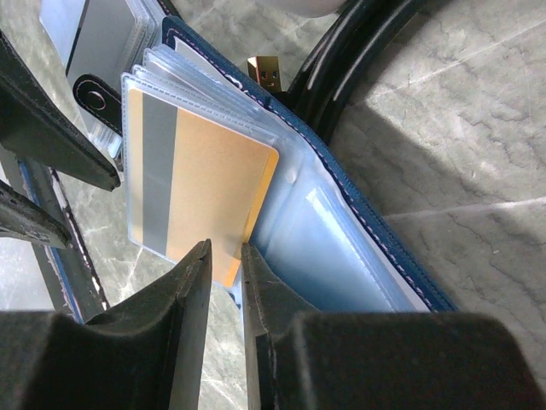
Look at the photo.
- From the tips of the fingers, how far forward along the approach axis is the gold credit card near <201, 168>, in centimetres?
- about 1.1 centimetres
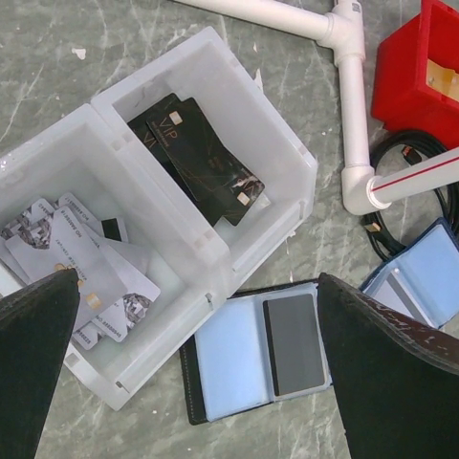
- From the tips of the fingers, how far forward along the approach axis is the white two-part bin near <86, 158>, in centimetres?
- about 17.1 centimetres
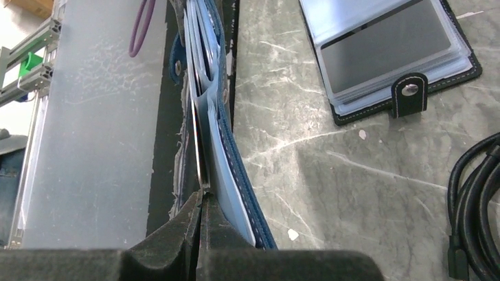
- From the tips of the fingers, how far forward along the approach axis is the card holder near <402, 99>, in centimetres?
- about 9.0 centimetres
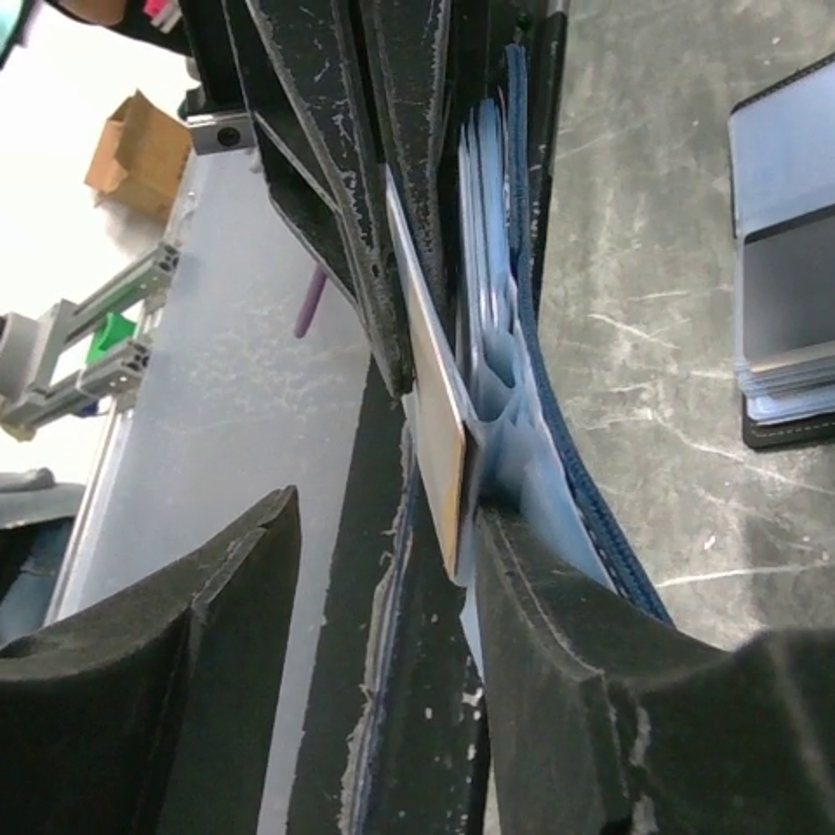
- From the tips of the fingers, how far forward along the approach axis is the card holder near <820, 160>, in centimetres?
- about 16.5 centimetres
